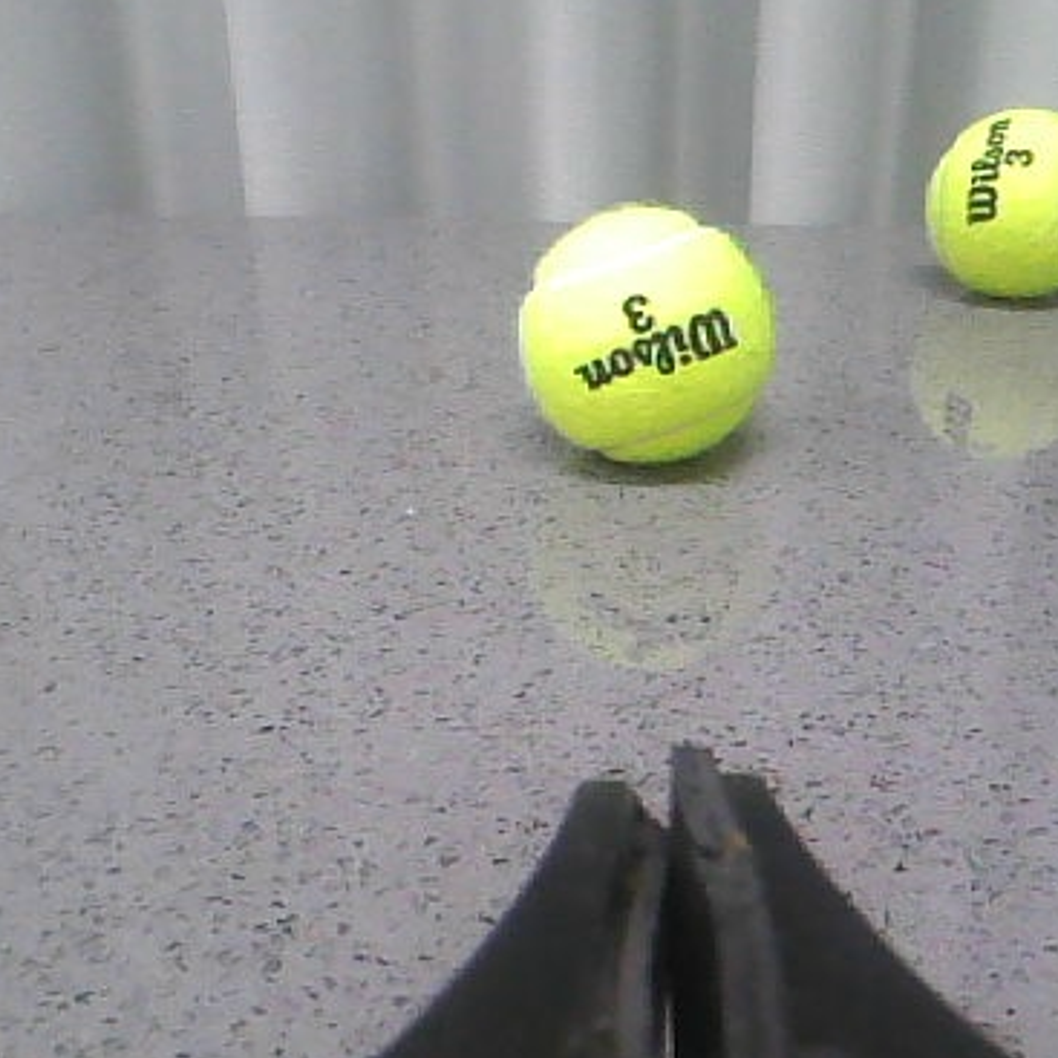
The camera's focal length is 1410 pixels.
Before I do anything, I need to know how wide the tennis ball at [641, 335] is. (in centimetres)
I'd say 6.6 centimetres.
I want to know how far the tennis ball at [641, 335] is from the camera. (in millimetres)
The camera is 352 millimetres from the tennis ball at [641, 335].
